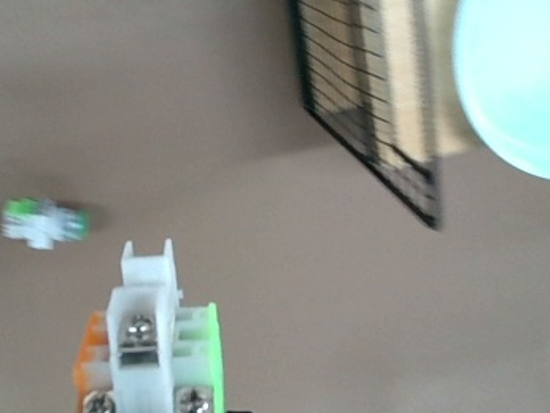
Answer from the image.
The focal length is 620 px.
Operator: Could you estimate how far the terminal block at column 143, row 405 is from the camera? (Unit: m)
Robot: The depth is 0.116 metres.
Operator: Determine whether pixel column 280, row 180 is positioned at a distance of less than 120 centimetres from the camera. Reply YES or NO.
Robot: YES.
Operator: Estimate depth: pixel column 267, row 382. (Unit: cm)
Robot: About 64.8 centimetres.
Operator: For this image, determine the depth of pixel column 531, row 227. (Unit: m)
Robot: Roughly 0.638 metres from the viewpoint.
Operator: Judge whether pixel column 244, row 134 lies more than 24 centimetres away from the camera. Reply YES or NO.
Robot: YES.
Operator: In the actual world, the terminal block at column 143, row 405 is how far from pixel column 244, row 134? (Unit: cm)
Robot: That's roughly 43.1 centimetres.
